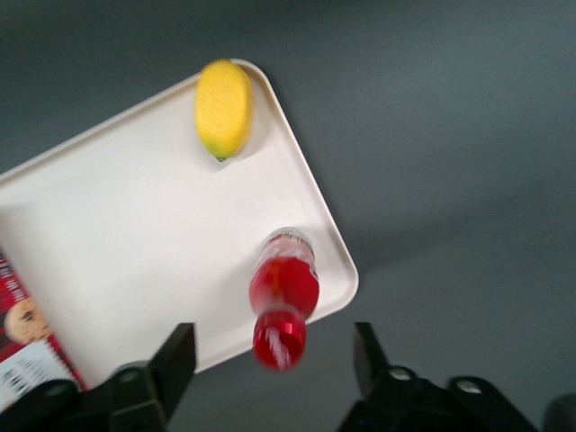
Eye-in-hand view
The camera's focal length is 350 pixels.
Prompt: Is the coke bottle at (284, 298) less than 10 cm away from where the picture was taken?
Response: No

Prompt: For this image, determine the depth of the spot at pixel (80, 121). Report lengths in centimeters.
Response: About 33.8 cm from the camera.

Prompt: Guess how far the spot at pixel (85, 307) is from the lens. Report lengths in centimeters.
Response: The camera is 35.7 cm from the spot at pixel (85, 307).

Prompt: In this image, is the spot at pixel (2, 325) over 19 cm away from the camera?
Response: Yes

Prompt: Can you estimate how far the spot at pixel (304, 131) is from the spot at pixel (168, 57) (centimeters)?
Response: Best guess: 14.9 cm.

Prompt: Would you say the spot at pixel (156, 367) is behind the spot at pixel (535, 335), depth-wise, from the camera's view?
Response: No

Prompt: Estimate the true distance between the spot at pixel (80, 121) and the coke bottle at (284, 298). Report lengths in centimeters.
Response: 27.9 cm

